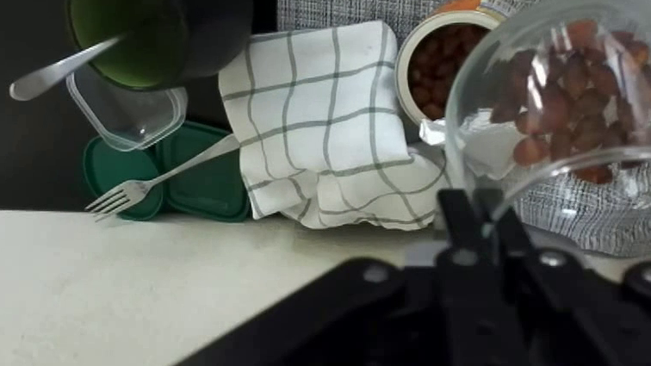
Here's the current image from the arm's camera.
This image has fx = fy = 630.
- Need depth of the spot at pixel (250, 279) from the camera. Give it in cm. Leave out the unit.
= 52.9
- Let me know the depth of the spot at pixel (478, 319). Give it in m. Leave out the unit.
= 0.099
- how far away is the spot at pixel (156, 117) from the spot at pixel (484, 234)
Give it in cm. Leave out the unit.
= 43.2
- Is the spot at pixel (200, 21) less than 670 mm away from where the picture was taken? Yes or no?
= yes
